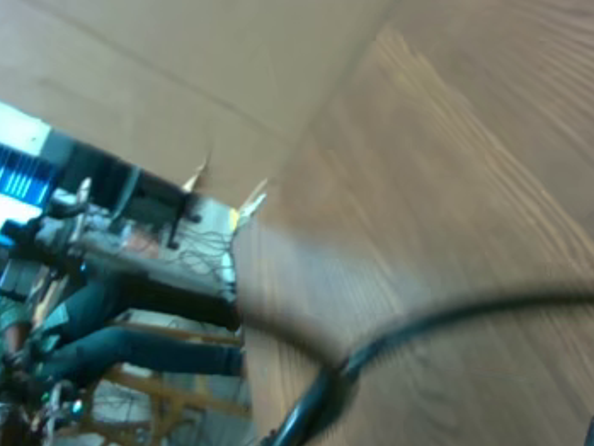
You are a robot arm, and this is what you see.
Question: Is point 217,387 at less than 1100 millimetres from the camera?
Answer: nope

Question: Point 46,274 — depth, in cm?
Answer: The camera is 227.7 centimetres from point 46,274.

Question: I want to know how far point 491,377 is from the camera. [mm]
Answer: Approximately 400 millimetres.

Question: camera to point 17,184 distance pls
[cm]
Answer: Around 275.9 centimetres.

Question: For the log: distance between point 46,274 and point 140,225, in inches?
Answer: Around 68.6 inches, point to point.

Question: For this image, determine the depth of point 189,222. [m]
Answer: 4.033 metres from the camera.

